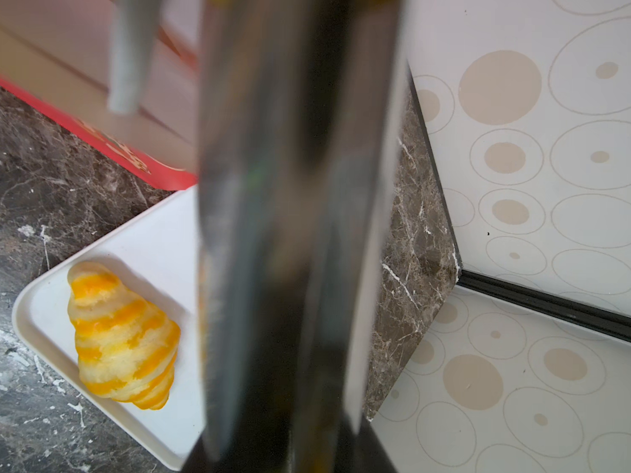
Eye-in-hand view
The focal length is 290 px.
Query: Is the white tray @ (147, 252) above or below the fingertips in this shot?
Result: The white tray @ (147, 252) appears above the fingertips in the shot.
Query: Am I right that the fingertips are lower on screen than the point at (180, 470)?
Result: No.
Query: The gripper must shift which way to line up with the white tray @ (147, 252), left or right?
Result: Left, no doubt.
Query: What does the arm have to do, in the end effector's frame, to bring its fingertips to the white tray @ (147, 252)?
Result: Move the gripper 13.7 cm to the left, 4.8 cm down and 17.9 cm forward.
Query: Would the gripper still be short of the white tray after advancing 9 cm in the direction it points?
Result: yes
